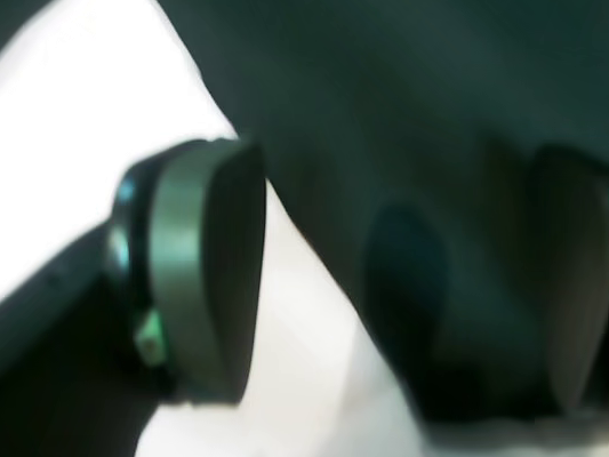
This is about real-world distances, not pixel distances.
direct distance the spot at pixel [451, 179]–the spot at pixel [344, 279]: 4.3 centimetres.
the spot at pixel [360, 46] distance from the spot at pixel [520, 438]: 12.3 centimetres.
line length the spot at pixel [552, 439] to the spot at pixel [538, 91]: 9.8 centimetres.
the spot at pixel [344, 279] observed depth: 18.8 centimetres.
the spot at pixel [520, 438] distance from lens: 17.0 centimetres.
